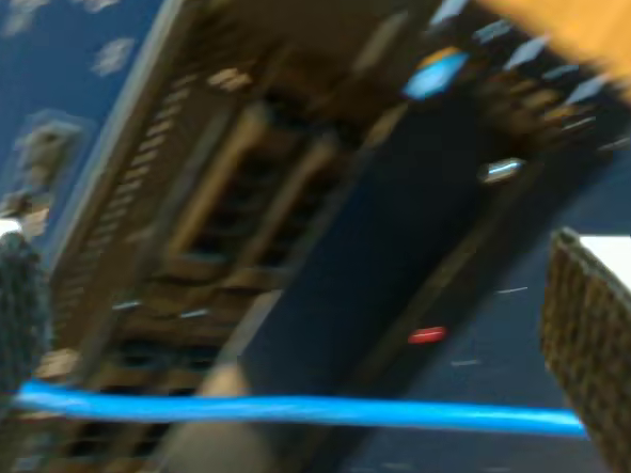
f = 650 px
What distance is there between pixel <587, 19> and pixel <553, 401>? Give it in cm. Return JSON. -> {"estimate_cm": 21.0}
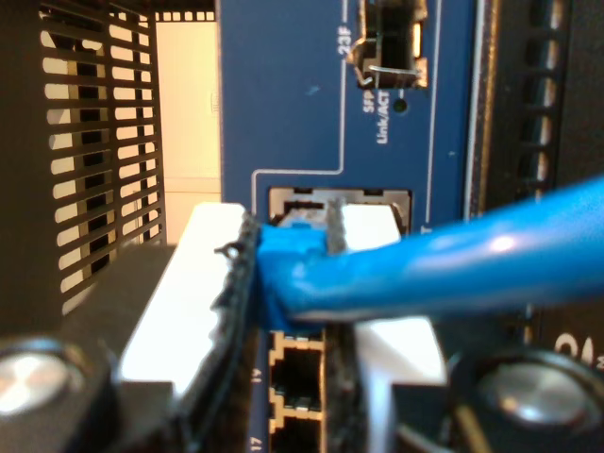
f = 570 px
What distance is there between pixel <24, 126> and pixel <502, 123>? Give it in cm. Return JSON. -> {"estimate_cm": 27.9}
